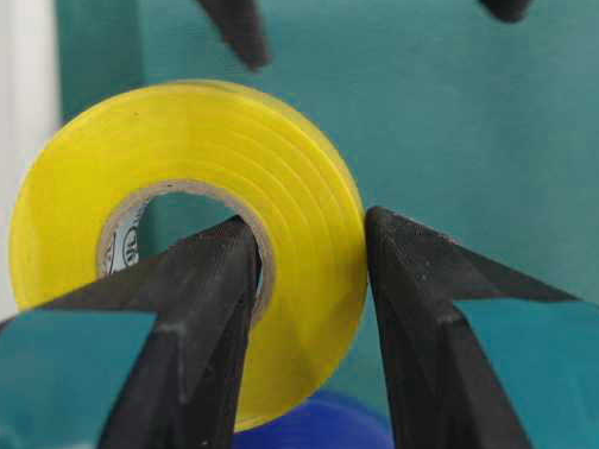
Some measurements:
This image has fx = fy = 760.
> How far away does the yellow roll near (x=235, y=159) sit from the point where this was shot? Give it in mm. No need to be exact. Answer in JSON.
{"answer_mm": 142}
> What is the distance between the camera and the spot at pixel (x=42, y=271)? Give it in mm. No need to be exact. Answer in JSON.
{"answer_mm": 149}
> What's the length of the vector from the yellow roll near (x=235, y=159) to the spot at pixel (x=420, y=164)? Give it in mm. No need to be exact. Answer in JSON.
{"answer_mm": 95}
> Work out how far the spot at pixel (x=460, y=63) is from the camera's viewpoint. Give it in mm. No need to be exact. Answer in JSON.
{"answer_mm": 225}
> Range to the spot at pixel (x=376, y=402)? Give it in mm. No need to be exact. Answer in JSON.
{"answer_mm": 221}
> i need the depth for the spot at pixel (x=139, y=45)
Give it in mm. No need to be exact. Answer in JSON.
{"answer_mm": 229}
